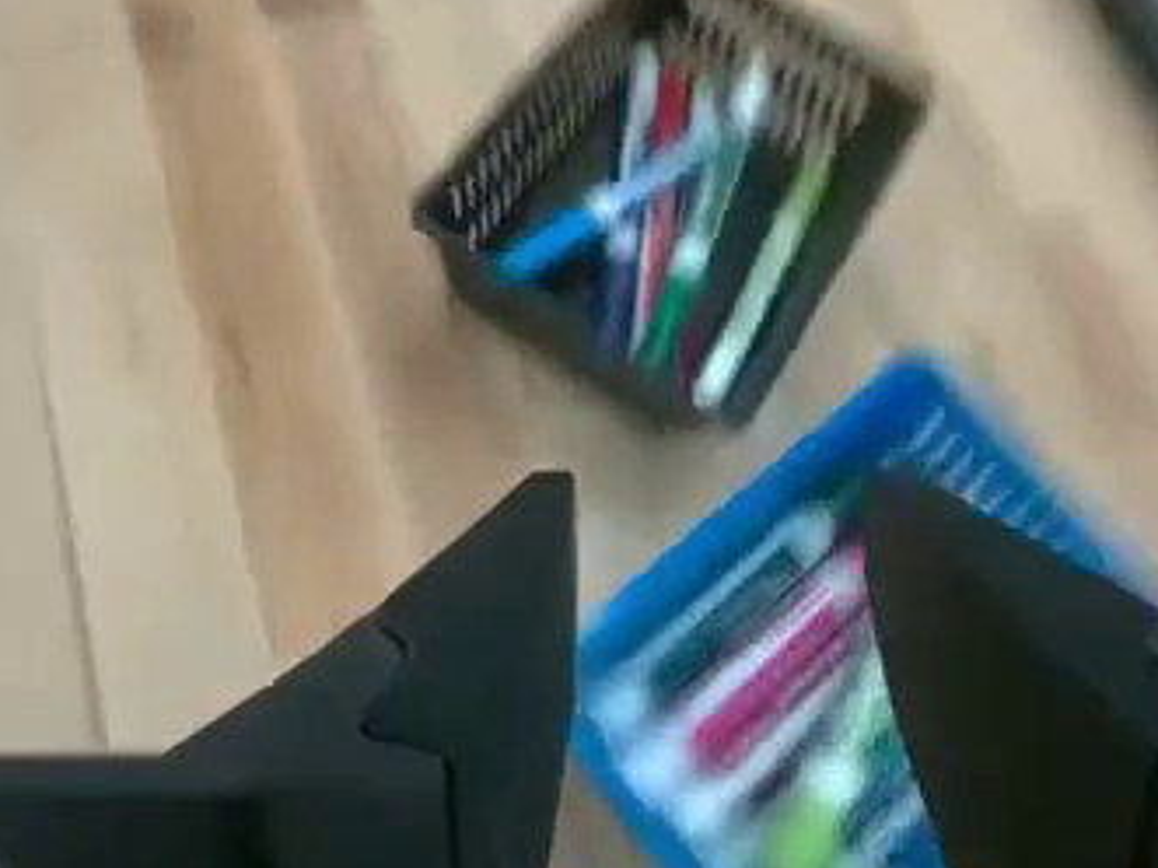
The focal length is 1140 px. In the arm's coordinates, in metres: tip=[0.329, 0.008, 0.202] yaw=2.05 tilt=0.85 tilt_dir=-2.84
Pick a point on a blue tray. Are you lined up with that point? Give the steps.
Blue tray: pixel (907, 425)
Spot straight below the gripper: (489, 756)
Gap right in the image ~ 0.115 m
Gap up in the image ~ 0.092 m
Image right, in the arm's axes = (cos(yaw), sin(yaw)) = (cos(2.05), sin(2.05)) = (-0.461, 0.887)
Image up, in the arm's axes = (-sin(yaw), cos(yaw)) = (-0.887, -0.461)
Move = gap right * image right + gap up * image up = 0.115 * (-0.461, 0.887) + 0.092 * (-0.887, -0.461) = (-0.135, 0.060) m
Goal = tip + move = (0.329, 0.008) + (-0.135, 0.060) = (0.194, 0.068) m
Length of the move = sqrt((-0.135)**2 + 0.060**2) = 0.148 m
Lined up (within 0.02 m)? 0.148 >= 0.02, so no
